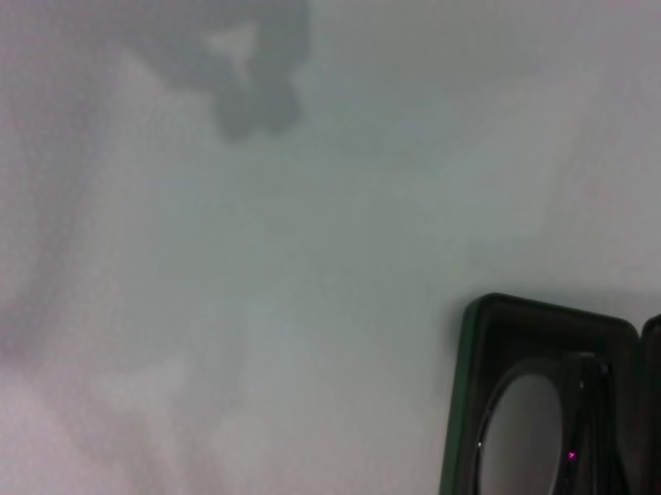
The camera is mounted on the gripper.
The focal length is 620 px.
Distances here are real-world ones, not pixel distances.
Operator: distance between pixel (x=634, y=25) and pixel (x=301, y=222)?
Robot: 19.2 cm
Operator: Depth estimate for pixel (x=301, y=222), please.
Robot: 25.7 cm
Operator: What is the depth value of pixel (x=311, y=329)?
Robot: 24.8 cm
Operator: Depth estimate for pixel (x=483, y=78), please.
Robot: 28.6 cm
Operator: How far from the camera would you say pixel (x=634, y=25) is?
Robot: 30.5 cm
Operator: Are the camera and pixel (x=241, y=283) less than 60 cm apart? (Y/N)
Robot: Y
